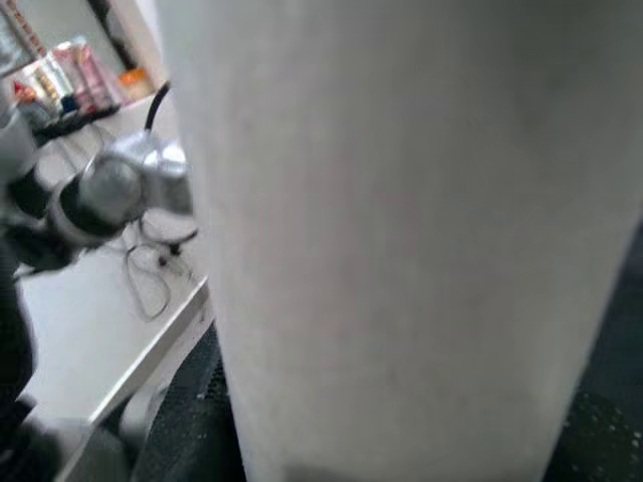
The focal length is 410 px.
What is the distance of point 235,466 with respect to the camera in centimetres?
6.4

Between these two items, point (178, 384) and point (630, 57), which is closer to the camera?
point (630, 57)

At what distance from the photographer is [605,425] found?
65mm

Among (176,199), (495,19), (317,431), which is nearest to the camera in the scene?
(495,19)

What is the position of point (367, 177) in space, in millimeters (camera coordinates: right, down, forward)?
(5, -7, 45)

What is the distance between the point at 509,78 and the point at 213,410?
6.2cm

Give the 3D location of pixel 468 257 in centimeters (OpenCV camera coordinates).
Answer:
(1.7, 0.2, 4.7)

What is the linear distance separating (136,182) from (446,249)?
1.069ft

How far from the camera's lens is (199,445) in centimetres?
6.1

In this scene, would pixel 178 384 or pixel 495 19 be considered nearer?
pixel 495 19

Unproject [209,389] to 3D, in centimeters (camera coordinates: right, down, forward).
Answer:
(-1.8, 2.5, 6.6)

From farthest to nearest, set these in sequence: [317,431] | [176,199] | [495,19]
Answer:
[176,199], [317,431], [495,19]

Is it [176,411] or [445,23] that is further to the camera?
[176,411]

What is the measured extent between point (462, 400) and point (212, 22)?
0.186ft

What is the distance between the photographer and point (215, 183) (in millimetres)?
52

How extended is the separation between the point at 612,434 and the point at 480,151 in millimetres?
54

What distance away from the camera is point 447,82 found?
40mm

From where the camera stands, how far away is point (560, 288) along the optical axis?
50 millimetres

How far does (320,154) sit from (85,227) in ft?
1.251

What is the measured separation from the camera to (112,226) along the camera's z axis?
1.189 ft

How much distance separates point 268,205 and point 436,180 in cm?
2.0

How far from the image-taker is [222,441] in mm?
63

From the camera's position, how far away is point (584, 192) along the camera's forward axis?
0.045 m
